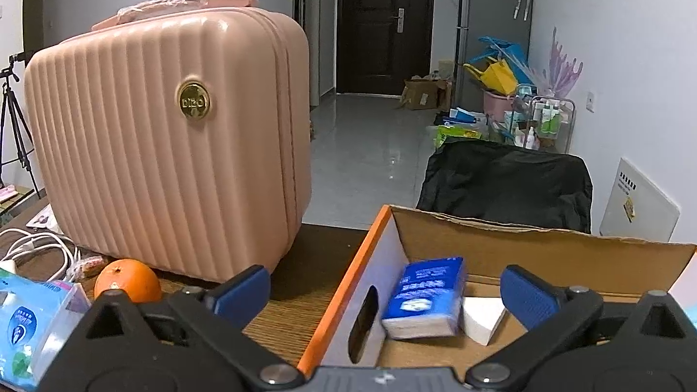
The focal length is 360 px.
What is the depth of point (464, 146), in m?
1.052
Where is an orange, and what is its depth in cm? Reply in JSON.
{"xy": [130, 275], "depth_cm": 23.3}
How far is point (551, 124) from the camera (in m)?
1.596
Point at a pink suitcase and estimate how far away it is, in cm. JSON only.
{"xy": [170, 126], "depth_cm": 22.8}
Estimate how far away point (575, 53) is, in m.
1.659
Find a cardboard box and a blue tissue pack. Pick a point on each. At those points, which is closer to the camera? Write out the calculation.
Cardboard box: pixel (421, 91), depth ~ 396.3 cm
Blue tissue pack: pixel (424, 306), depth ~ 25.6 cm
Compare the depths: 25.6 < 396.3
Closer: blue tissue pack
